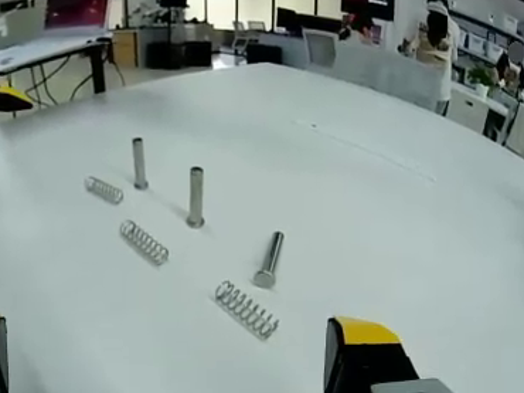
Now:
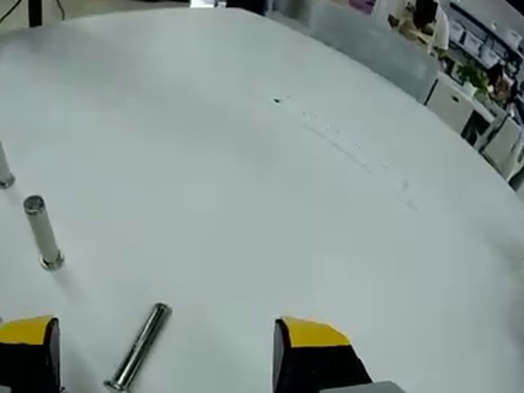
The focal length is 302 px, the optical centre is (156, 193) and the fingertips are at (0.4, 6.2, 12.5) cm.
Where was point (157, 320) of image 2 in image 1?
[277, 241]
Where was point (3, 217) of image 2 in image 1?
[148, 204]
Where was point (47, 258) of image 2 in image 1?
[194, 219]
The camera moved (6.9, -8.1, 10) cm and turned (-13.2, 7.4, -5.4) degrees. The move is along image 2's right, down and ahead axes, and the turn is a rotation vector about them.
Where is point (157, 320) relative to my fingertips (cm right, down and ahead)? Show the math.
Match in image 1: (277, 241)
Lens distortion: small
Without the rotation = (277, 241) rotated by (13.2, -7.4, 5.4) degrees = (231, 179)
Parallax in y = 179 - 320 = -141 px
Pixels from centre = 179 - 193 = -14 px
Depth = (focal length * move down - pixels from centre * move ahead) / parallax = (302 * (-8.1) - (-14) * 10) / (-141) = (-2446.2 - (-140)) / (-141) = -2306.2 / (-141) = 16.4 cm
Right of the camera ~ 0.1 cm
Down from the camera ~ 7.3 cm
From the fingertips = (right, down, depth) - fingertips = (0.1, 7.3, 16.4) - (0.4, 6.2, 12.5) = (-0.3, 1.1, 3.9) cm
Between the fingers? no
